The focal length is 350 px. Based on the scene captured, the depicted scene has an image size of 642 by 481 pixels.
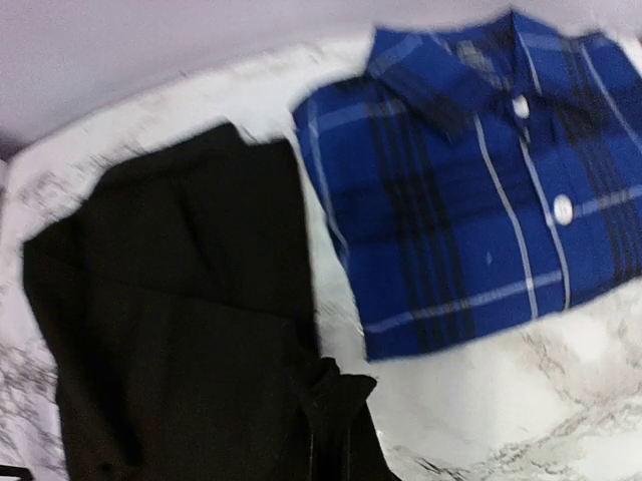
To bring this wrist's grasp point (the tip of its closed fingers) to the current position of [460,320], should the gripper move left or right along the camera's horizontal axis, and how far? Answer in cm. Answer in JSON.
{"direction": "right", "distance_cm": 8.0}

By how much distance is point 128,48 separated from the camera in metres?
0.27

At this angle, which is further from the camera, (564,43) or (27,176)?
(27,176)

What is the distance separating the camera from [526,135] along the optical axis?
0.18 meters

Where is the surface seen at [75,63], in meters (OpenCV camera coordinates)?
(-0.251, -0.185, 0.274)

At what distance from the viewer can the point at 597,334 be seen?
17.2 centimetres

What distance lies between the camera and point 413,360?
200 millimetres

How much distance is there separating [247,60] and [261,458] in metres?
0.33

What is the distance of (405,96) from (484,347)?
0.16m

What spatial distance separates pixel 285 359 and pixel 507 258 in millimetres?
146

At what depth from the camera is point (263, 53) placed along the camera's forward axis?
29.2cm

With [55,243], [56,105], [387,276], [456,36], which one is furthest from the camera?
[56,105]

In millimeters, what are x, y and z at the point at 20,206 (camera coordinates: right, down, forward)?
(-383, -41, 339)

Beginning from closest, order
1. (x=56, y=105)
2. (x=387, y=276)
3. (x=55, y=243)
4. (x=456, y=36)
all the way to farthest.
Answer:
(x=387, y=276) < (x=456, y=36) < (x=55, y=243) < (x=56, y=105)

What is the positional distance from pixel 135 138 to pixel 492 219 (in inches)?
12.51

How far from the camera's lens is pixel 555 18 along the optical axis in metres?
0.23

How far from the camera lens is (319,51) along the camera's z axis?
278 millimetres

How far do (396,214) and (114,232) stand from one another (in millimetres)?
230

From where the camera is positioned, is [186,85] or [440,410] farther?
[186,85]

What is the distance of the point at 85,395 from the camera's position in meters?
0.23

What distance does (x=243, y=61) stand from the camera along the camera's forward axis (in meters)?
0.29

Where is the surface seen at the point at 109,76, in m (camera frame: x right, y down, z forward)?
(-0.221, -0.176, 0.304)

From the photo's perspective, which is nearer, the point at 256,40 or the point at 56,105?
the point at 256,40

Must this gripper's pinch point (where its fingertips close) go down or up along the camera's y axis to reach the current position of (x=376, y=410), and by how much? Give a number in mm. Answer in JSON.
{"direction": "down", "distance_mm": 57}

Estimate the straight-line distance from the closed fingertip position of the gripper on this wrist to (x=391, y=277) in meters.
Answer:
0.10

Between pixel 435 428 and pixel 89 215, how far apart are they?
1.090 feet

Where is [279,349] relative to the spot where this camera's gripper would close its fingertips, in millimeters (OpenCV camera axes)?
(-23, 19, 119)
